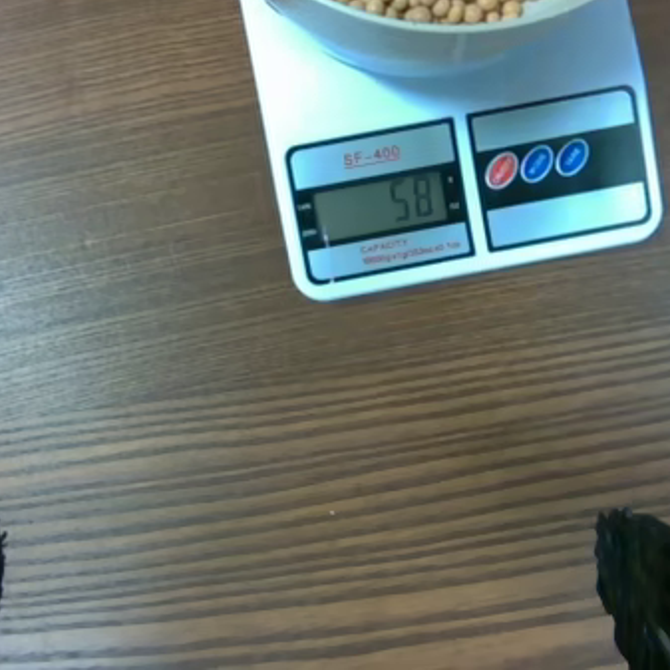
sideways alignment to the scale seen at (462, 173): 6 cm to the right
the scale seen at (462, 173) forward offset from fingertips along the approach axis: 18 cm
